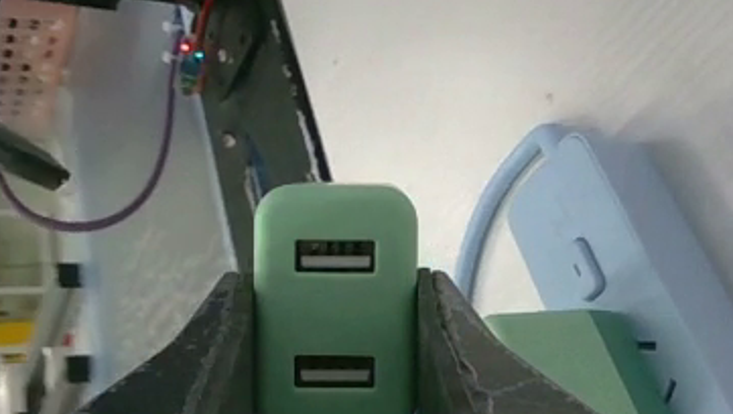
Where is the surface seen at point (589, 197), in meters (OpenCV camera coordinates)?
(0.064, -0.003, 0.254)

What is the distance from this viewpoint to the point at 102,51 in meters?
0.87

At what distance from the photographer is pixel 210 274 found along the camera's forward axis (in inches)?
23.22

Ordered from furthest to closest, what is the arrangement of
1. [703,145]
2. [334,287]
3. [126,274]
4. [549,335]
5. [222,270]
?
[126,274] > [222,270] > [703,145] > [549,335] > [334,287]

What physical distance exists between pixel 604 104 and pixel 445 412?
0.21 meters

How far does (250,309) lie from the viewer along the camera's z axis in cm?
12.6

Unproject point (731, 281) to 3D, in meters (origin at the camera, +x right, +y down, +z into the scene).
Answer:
(0.101, 0.020, 0.246)

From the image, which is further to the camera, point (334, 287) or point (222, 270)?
point (222, 270)

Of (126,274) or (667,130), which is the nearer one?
(667,130)

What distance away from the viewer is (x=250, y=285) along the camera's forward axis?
132 millimetres

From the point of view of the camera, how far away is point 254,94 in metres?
0.53

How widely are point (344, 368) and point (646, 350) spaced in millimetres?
129

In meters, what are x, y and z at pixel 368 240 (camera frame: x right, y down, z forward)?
(0.000, 0.005, 0.135)

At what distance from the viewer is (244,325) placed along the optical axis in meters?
0.12

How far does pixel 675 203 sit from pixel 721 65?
1.62 inches

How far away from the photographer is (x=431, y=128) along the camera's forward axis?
37.4cm

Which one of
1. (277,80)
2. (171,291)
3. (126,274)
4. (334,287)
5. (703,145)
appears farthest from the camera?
(126,274)

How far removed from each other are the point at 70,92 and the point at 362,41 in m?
0.68

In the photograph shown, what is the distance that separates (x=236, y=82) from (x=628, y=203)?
0.35m

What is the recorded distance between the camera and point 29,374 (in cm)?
106.5

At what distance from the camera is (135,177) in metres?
0.77

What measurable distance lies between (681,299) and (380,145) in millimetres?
202
